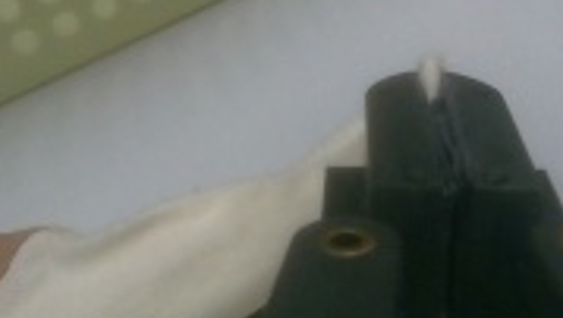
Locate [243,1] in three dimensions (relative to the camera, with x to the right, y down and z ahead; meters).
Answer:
(-0.015, -0.065, 0.282)

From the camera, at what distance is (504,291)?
78mm

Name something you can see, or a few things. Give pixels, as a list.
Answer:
- garment [174,281]

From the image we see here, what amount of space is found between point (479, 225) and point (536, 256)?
1.1cm

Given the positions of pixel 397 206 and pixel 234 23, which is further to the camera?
pixel 234 23

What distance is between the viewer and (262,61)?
25.7 cm

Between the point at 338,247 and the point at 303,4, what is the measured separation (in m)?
0.215

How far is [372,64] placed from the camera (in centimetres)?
24.7

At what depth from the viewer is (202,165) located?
23.1 cm

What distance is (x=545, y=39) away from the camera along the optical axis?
241mm

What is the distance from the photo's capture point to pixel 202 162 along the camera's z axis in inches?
9.11

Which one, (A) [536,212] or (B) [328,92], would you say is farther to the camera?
(B) [328,92]

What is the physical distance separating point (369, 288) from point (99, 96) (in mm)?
212

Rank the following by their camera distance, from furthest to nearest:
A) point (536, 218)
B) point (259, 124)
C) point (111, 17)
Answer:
point (111, 17)
point (259, 124)
point (536, 218)

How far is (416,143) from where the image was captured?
8.6cm

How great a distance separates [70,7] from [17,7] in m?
0.018

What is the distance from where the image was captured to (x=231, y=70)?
0.258 meters

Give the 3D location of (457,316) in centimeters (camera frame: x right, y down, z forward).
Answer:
(2.1, 1.9, 8.2)
